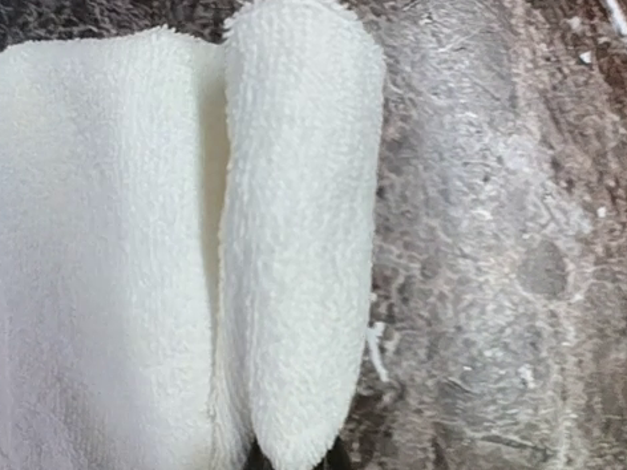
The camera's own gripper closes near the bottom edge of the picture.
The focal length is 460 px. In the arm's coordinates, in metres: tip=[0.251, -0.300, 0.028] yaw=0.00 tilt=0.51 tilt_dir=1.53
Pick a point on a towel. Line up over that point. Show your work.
Towel: at (122, 226)
Spot straight below the gripper: (298, 453)
Offset right in the picture ≈ -0.036 m
Offset up in the picture ≈ 0.051 m
Picture right, in the arm's axes = (cos(yaw), sin(yaw)) = (cos(0.00), sin(0.00)) = (1.000, 0.000)
Picture up, in the arm's axes = (-sin(yaw), cos(yaw)) = (0.000, 1.000)
Move = offset right × picture right + offset up × picture up = -0.036 × (1.000, 0.000) + 0.051 × (0.000, 1.000) = (-0.036, 0.051) m
Goal = tip + move = (0.251, -0.300) + (-0.036, 0.051) = (0.215, -0.249) m
Distance to move = √((-0.036)² + 0.051²) = 0.062 m
Lined up before moving (within 0.02 m)? 0.062 ≥ 0.02, so no
